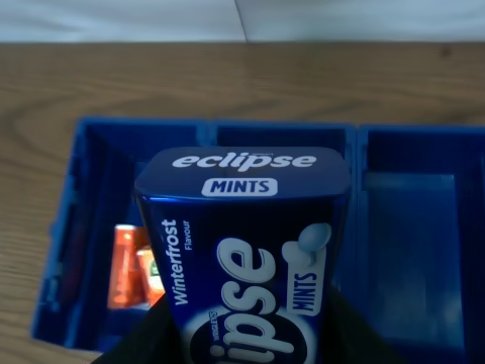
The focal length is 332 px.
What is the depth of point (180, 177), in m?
0.065
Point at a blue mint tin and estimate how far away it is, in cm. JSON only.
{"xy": [244, 263], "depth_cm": 6.4}
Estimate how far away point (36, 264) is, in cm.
30.3
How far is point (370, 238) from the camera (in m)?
0.271
